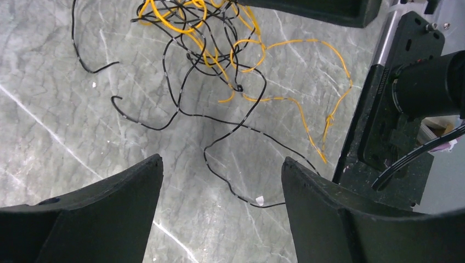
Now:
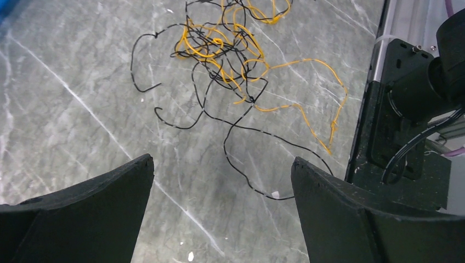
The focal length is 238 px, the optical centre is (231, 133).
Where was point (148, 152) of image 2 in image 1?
[107, 156]
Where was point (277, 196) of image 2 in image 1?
[262, 202]
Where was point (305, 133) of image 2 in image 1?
[297, 129]
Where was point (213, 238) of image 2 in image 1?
[190, 251]
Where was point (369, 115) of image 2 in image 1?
[367, 106]
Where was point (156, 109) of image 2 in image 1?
[113, 98]
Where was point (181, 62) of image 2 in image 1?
[147, 28]
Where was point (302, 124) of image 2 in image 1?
[295, 117]
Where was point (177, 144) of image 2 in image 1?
[145, 146]
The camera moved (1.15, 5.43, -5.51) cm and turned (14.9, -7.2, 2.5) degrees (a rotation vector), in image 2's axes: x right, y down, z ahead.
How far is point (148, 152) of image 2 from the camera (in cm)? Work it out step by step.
Match in image 1: (107, 156)
Lens distortion: small
With the camera's turn undone = (107, 156) rotated by (-14.9, 7.2, -2.5) degrees = (139, 223)
Disparity in y = 223 − 152 = 71 px
Pixels from centre = 223 − 133 = 90 px
Depth = (focal length × move down − pixels from centre × move ahead) / disparity = (238 × 5.43 − 90 × (-5.51)) / 71 = (1292.34 − (-495.9)) / 71 = 1788.24 / 71 = 25.2 cm
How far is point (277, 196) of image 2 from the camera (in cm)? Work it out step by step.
Match in image 1: (262, 202)
Lens distortion: small
With the camera's turn undone = (262, 202) rotated by (-14.9, 7.2, -2.5) degrees = (304, 277)
Disparity in y = 277 − 196 = 81 px
Pixels from centre = 277 − 133 = 144 px
Depth = (focal length × move down − pixels from centre × move ahead) / disparity = (238 × 5.43 − 144 × (-5.51)) / 81 = (1292.34 − (-793.44)) / 81 = 2085.78 / 81 = 25.8 cm
